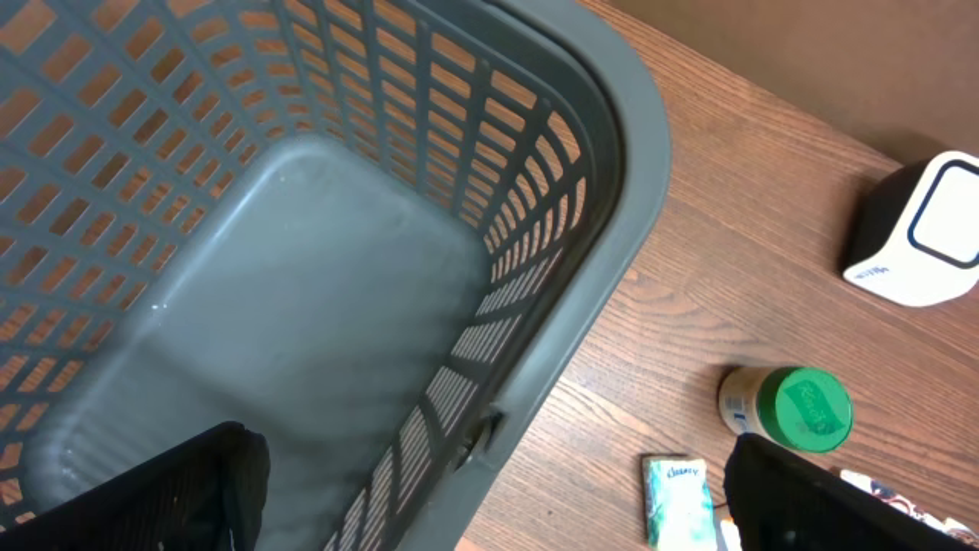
(1) To drag the green-lidded jar away from the centre of the photo, which way should it be pulled, right or left? Answer in JSON.
Solution: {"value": "right"}
(2) From the camera's view, which side of the gripper is the green-lidded jar on, left or right? Answer in JSON.
Solution: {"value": "right"}
(3) If you stood in front of the camera looking at it, would the grey basket @ (266, 280) be on your right? Answer in JSON.
Solution: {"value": "yes"}
